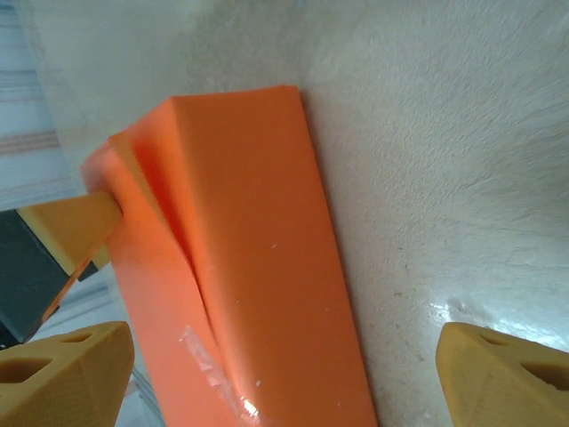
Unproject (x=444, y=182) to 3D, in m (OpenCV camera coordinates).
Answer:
(0.058, -0.010, 0.126)

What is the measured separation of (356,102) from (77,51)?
0.38 m

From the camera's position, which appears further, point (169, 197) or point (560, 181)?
point (169, 197)

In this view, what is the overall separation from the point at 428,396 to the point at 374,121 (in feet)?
0.41

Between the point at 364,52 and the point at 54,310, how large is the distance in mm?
180

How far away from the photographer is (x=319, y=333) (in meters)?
0.16

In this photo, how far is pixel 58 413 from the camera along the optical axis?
66mm

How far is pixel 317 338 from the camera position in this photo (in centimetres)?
15.7

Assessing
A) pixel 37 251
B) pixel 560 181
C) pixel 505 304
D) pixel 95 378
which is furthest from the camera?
pixel 37 251

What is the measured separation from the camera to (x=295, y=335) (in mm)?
149

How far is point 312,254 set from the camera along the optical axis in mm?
157

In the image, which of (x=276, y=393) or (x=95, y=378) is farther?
(x=276, y=393)

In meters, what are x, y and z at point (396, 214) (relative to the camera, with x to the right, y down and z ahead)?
(0.047, 0.001, 0.145)

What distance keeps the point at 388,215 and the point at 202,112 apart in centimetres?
8.6

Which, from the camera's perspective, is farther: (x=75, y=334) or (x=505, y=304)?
(x=505, y=304)

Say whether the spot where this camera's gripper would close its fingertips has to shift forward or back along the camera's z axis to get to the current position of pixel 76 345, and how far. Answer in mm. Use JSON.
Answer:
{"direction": "back", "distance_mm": 17}

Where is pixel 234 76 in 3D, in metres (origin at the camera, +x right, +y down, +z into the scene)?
(-0.027, -0.076, 0.196)

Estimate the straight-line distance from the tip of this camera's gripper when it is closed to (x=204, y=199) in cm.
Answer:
5.8

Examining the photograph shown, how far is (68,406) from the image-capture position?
0.228ft

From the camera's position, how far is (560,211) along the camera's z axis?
10.3 cm

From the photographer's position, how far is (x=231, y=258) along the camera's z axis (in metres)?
0.13

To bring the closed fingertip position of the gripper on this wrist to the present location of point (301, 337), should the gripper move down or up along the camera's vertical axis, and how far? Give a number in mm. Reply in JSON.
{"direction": "down", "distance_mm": 21}

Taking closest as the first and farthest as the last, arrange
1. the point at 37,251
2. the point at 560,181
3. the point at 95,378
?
the point at 95,378 < the point at 560,181 < the point at 37,251

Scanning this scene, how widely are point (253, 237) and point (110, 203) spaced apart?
83mm

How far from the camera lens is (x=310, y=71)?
0.16m

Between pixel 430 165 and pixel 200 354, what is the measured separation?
0.409 feet

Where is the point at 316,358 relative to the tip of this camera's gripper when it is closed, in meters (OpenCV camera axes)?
(0.014, 0.032, 0.062)
